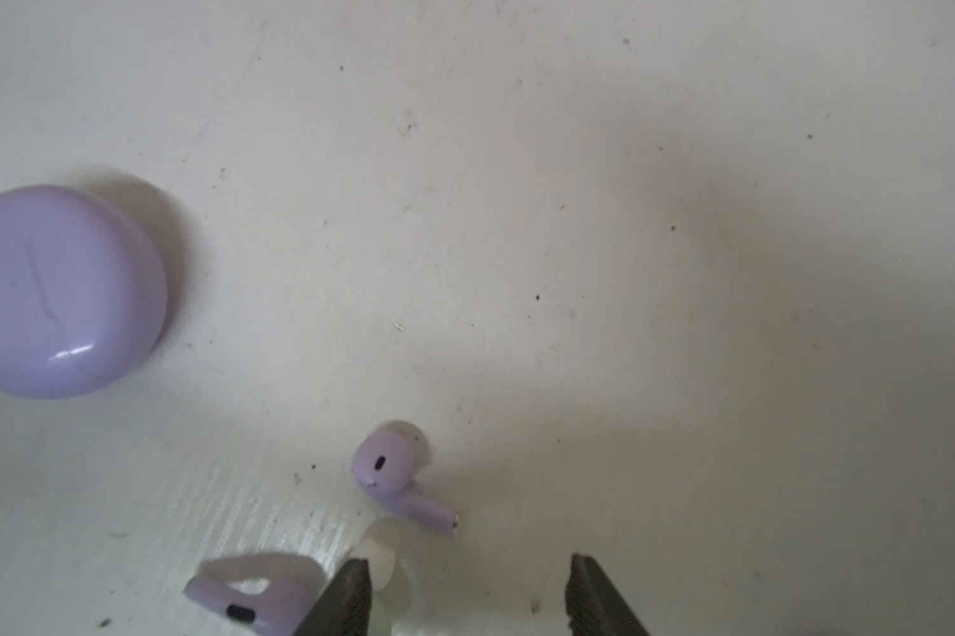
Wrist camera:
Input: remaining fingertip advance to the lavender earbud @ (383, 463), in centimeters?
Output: 2.2 cm.
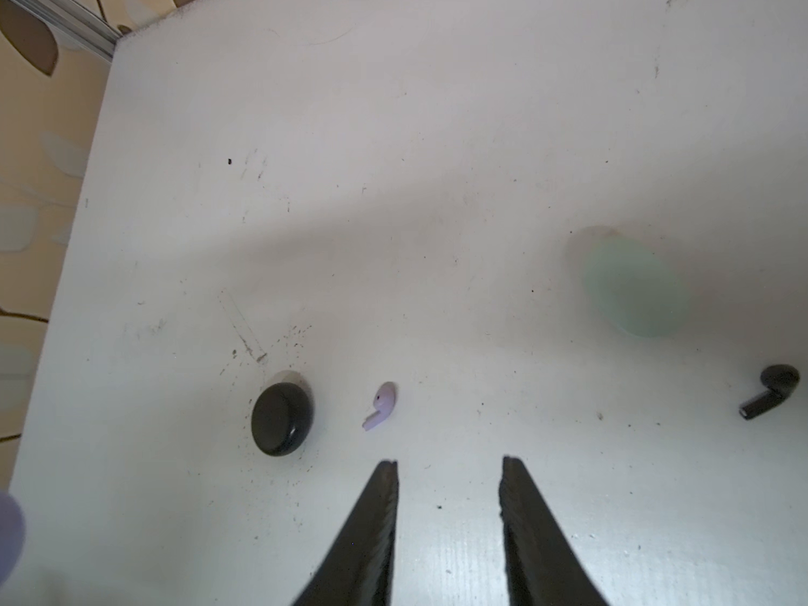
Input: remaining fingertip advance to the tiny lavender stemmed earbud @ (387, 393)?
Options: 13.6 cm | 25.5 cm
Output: 13.6 cm
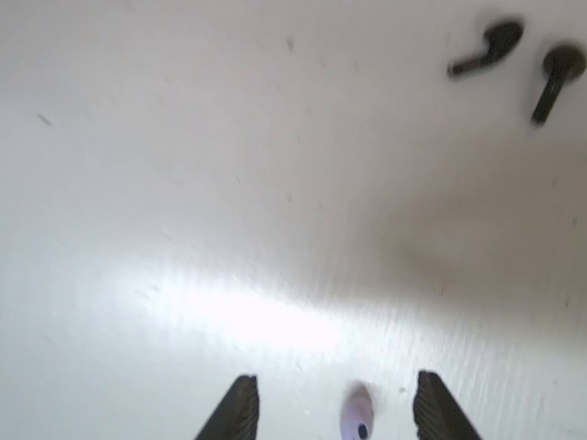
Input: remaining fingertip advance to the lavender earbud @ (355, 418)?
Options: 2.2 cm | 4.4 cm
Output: 4.4 cm
